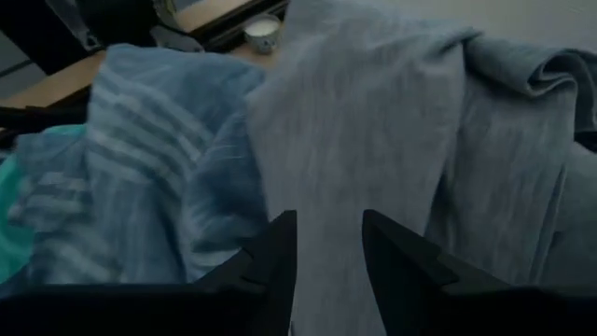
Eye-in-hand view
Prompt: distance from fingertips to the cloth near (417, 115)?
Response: 8 cm

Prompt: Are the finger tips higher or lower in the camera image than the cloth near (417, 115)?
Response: lower

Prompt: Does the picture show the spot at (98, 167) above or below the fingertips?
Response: above

